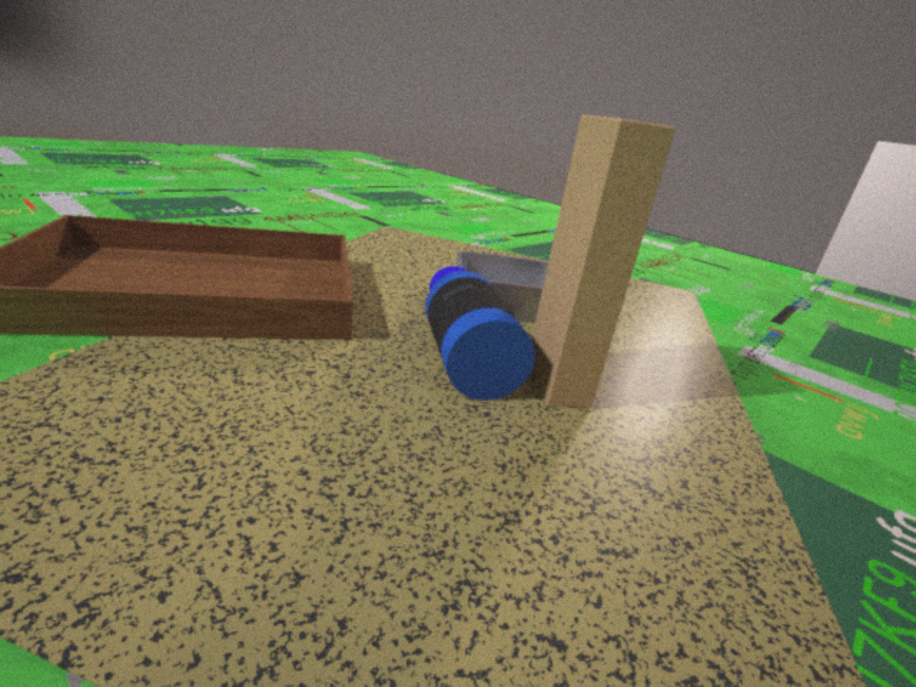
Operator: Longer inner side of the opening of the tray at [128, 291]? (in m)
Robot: about 0.187 m
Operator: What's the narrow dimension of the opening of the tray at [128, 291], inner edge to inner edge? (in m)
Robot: about 0.136 m
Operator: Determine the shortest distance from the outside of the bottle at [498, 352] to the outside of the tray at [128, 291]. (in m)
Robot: about 0.043 m
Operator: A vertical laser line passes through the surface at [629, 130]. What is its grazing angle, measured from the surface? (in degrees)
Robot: about 0°
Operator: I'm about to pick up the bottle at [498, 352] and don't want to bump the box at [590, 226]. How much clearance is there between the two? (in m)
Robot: about 0.011 m
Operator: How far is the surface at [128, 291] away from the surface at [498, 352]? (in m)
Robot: about 0.189 m
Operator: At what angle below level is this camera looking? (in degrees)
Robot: about 26°
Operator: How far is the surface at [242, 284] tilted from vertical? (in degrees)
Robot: about 90°
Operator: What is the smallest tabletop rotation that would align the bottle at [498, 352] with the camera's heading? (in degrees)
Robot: about 15°
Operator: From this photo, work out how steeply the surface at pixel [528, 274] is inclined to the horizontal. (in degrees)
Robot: about 90°
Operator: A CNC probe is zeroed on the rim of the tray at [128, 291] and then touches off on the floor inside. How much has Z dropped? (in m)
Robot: about 0.022 m
